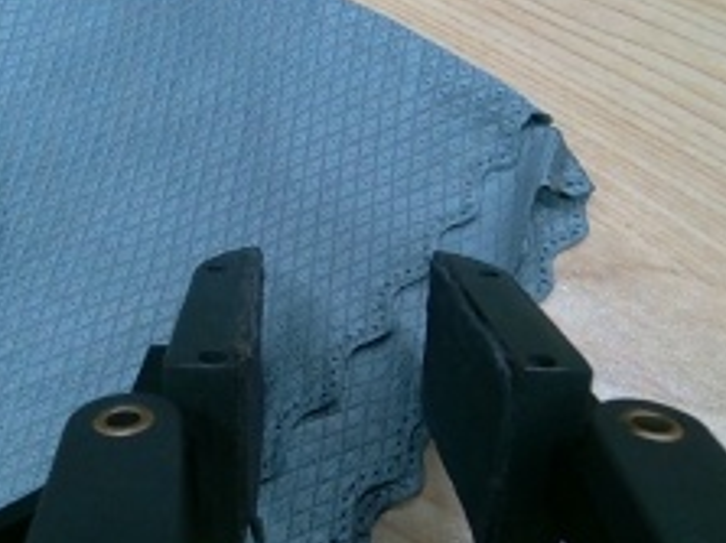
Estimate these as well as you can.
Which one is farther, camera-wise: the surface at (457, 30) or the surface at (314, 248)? the surface at (457, 30)
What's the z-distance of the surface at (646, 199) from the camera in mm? approx. 133 millimeters
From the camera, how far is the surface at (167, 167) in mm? approx. 127 millimeters
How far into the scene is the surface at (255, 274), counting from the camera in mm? approx. 89 millimeters
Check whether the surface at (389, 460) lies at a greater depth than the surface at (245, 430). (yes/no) yes
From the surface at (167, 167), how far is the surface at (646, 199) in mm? approx. 87 millimeters
